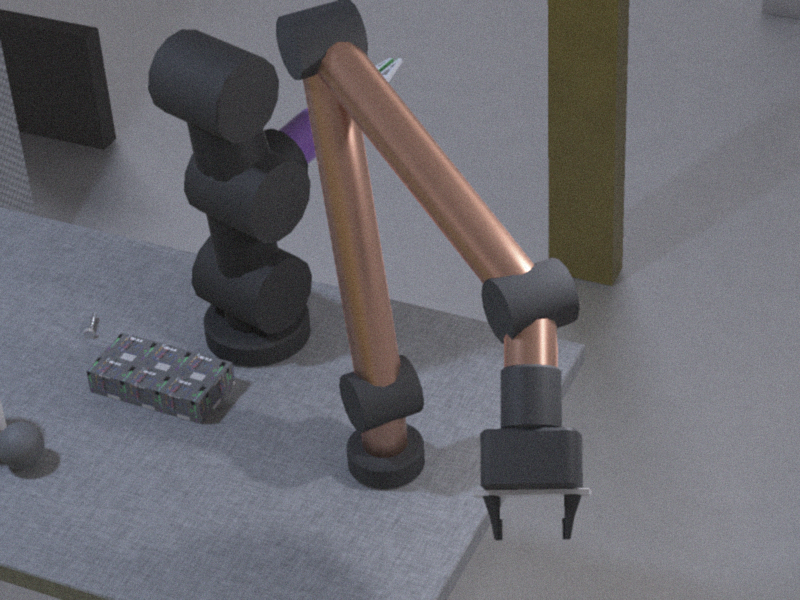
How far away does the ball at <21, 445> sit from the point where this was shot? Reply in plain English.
I'd estimate 7.5 ft.
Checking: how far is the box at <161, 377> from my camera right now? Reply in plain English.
The depth is 7.8 ft.
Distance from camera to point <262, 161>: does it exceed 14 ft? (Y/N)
N.
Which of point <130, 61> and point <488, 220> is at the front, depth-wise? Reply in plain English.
That would be point <488, 220>.
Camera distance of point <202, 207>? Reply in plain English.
The depth is 7.6 ft.
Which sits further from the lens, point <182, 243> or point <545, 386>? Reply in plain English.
It's point <182, 243>.
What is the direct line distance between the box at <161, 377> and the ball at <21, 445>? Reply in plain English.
I get 0.7 ft.
